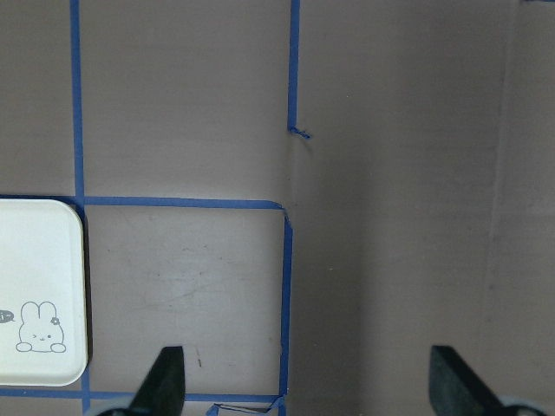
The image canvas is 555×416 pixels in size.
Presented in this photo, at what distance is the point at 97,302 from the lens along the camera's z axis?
18.72 inches

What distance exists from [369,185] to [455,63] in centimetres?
16.5

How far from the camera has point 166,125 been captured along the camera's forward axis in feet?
1.484

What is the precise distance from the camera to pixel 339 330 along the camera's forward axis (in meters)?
0.484

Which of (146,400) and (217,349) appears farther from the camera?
(217,349)

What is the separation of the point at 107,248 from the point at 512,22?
0.527 metres

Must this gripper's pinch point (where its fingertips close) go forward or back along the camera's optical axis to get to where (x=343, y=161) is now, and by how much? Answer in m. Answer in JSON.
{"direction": "forward", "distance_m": 0.300}

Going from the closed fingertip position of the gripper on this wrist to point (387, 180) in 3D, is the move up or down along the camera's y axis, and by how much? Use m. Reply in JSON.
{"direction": "up", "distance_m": 0.089}

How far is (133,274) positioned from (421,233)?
0.342m

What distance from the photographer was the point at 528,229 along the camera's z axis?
0.473 m

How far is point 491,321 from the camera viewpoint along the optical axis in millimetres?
486

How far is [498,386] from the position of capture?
0.496 meters

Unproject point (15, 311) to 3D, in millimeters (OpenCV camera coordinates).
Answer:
(-316, 124, 474)

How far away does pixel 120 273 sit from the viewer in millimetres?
472

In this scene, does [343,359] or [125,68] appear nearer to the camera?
[125,68]

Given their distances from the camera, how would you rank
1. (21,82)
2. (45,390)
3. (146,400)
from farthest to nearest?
(45,390) > (21,82) > (146,400)

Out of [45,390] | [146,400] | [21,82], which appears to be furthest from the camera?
[45,390]

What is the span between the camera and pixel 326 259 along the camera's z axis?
474mm

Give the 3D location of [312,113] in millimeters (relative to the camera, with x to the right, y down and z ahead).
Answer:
(35, -106, 453)

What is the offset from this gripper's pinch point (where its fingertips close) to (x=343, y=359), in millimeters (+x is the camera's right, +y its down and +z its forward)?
(64, 127, 328)

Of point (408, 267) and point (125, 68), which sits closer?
point (125, 68)

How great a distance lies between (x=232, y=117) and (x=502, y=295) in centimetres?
38.4

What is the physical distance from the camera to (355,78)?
0.449 m

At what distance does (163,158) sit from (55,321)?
236mm

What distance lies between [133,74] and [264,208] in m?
0.209

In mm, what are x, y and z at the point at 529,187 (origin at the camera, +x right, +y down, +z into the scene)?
(290, -23, 467)

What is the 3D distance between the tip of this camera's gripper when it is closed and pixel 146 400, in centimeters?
7.0
